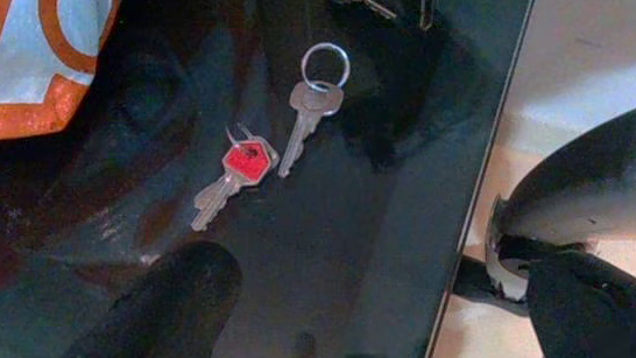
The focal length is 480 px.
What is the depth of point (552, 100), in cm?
79.2
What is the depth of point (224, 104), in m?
0.255
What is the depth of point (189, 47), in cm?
26.4
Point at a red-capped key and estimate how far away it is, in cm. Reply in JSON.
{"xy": [251, 158], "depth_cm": 23.9}
